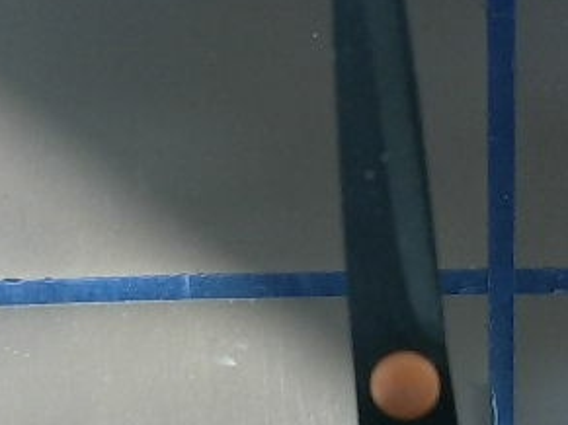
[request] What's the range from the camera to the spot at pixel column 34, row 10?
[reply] About 34.8 cm
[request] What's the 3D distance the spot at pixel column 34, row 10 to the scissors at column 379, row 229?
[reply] About 25.3 cm
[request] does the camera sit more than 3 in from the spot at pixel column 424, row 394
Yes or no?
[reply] Yes
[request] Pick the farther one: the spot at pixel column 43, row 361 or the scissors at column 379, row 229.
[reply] The spot at pixel column 43, row 361
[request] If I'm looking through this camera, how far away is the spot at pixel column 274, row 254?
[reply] About 34.8 cm
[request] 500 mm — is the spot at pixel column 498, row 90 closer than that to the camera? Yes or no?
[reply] Yes
